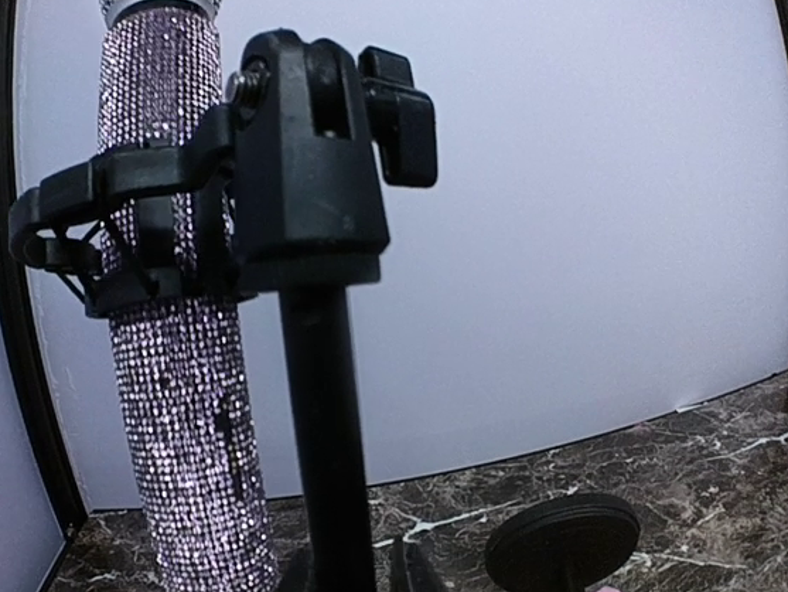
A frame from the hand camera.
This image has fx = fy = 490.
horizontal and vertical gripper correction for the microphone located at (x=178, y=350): 5 centimetres to the left and 3 centimetres up
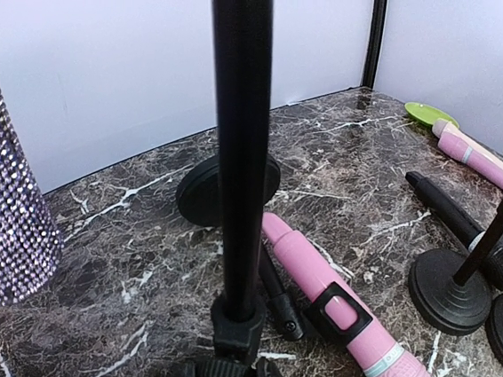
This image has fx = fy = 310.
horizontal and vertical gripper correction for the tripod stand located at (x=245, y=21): 0 centimetres to the right and 10 centimetres up
